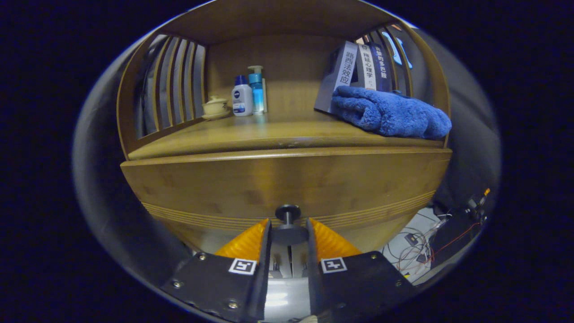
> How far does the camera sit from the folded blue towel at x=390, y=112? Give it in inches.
4.5 in.
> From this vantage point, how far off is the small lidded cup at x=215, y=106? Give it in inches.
13.0 in.
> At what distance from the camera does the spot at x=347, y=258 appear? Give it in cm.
6.5 cm.
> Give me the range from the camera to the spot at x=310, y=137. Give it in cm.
13.3 cm.
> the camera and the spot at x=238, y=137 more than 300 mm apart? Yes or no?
No.
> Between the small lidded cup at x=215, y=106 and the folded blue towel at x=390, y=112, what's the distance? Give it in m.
0.399 m.
